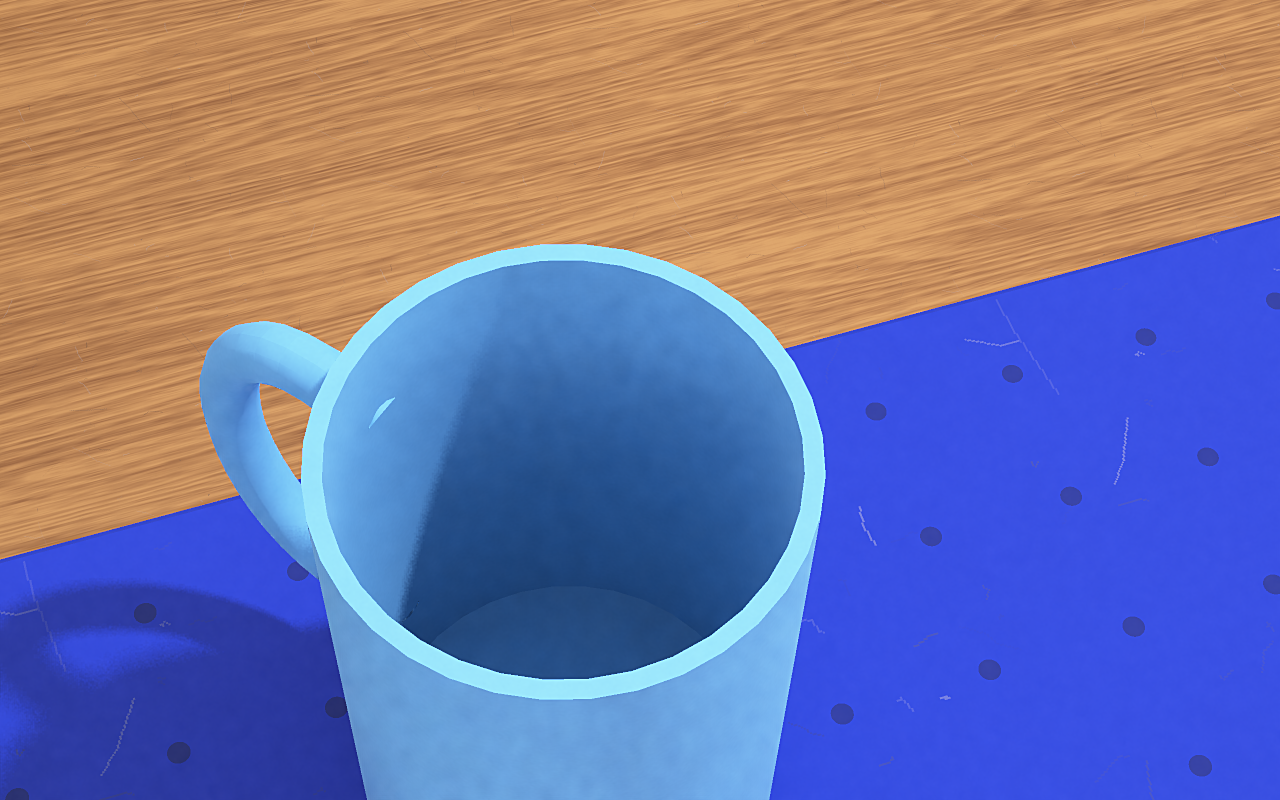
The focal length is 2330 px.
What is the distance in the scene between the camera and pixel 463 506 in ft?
1.344

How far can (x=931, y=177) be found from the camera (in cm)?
161.3

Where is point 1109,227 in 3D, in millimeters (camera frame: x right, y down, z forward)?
(322, -118, 1594)

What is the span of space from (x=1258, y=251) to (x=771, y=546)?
0.559 feet

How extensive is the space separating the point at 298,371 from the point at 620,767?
0.262 ft

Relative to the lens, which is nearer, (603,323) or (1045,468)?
(603,323)

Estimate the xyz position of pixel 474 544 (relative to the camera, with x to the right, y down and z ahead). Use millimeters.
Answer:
(-30, 26, 424)

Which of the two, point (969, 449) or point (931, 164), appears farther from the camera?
point (931, 164)

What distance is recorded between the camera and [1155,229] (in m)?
1.594

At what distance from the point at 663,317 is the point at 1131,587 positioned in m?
0.141

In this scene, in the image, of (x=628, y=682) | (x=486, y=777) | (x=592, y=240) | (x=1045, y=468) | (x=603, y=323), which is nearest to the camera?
(x=628, y=682)

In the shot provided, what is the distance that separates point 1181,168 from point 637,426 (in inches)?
51.03

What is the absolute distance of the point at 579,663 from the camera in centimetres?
44.0

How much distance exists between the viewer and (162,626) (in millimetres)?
447

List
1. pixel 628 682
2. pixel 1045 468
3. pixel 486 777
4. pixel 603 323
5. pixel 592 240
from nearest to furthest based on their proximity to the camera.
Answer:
pixel 628 682
pixel 486 777
pixel 603 323
pixel 1045 468
pixel 592 240

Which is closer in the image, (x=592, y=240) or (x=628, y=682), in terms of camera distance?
(x=628, y=682)

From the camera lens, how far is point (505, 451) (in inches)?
15.77

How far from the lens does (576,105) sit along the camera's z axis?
1.640 meters

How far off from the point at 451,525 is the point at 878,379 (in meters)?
0.109

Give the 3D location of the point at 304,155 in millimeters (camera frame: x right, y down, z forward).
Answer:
(-233, -170, 1612)

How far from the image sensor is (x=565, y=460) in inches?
16.01

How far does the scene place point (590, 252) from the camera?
1.165ft

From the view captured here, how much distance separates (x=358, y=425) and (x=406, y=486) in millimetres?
34
